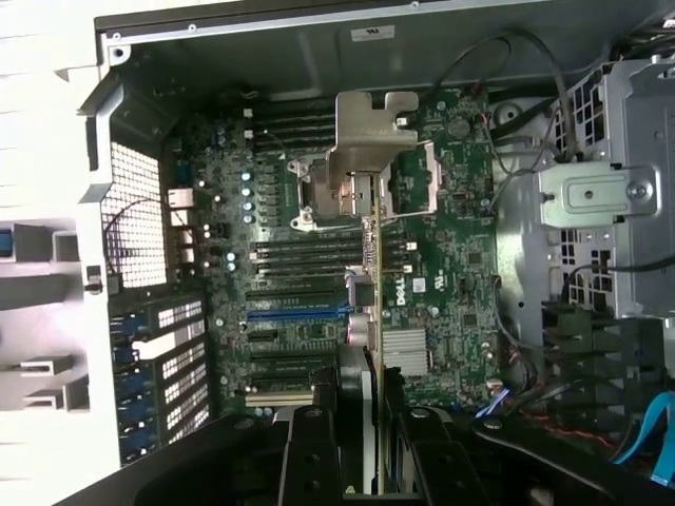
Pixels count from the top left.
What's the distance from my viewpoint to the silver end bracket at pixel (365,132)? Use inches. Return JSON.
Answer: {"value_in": 5.0}
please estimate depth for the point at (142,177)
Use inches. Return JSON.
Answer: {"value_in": 13.7}
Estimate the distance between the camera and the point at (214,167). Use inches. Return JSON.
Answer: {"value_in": 16.2}
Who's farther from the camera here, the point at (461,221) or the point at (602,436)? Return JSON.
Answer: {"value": "point at (461,221)"}
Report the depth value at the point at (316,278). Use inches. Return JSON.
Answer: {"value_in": 15.9}
